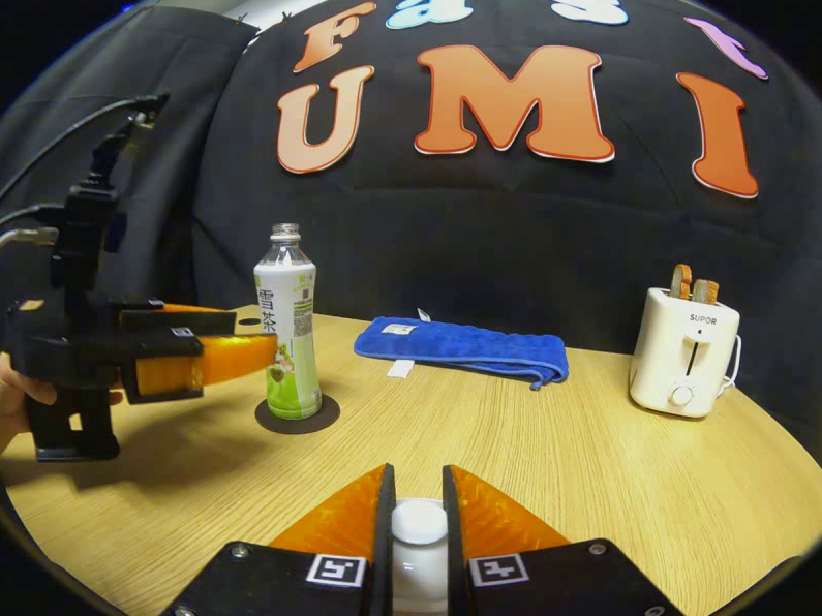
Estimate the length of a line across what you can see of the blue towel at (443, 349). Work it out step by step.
Actual size ≈ 31.6 cm
Edge pixels: (356, 339), (567, 365)
Size in the image = sqrt((567 - 356)^2 + (365 - 339)^2) = 213 px
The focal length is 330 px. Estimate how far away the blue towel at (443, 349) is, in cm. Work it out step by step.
Depth = focal length * actual size / size in the image = 330 * 31.6 / 213 = 49.0 cm
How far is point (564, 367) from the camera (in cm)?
41.6
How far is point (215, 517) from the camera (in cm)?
15.9
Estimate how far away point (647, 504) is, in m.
0.168
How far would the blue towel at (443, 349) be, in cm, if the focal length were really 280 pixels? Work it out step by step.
Depth = focal length * actual size / size in the image = 280 * 31.6 / 213 = 41.5 cm
